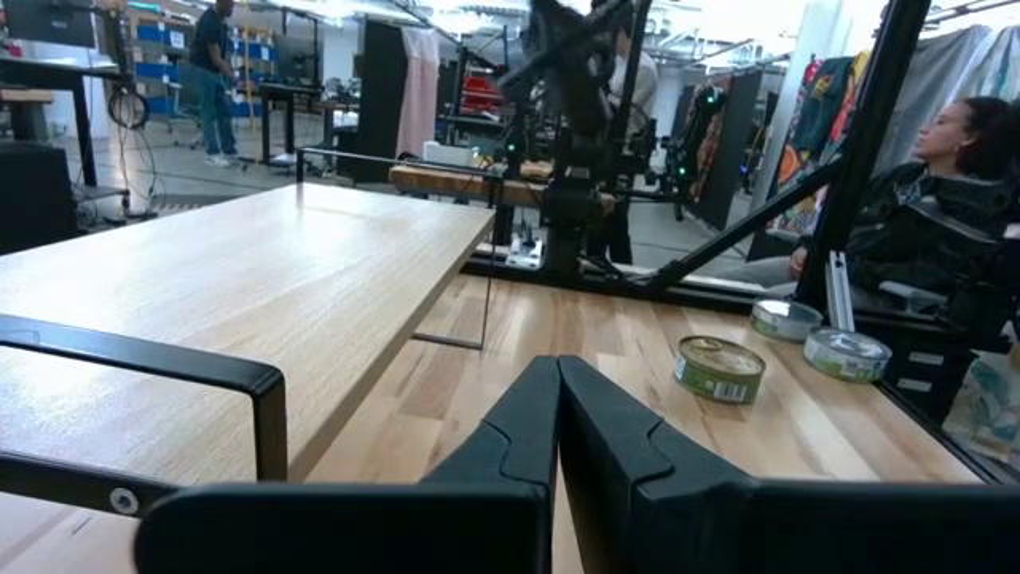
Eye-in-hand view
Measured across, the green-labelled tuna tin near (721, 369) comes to 7.6 centimeters.
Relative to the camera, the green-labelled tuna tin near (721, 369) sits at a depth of 49.4 centimeters.
